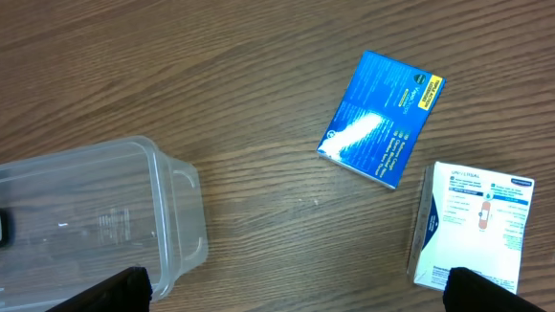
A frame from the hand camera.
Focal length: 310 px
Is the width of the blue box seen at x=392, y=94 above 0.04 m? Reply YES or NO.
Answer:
YES
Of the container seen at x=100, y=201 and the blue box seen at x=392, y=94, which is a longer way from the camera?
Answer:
the container
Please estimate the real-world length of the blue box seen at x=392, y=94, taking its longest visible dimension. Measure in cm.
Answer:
11.3 cm
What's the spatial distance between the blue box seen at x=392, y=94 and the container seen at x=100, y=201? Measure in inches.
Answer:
13.5 in
